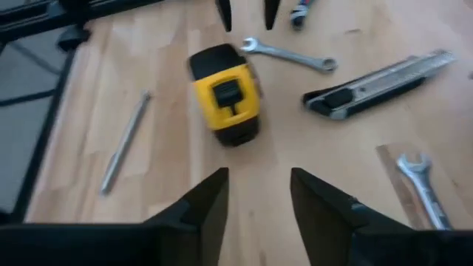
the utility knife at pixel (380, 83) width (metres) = 0.03
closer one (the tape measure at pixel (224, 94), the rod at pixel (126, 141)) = tape measure
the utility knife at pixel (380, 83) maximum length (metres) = 0.15
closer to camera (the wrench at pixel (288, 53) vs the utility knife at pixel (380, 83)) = utility knife
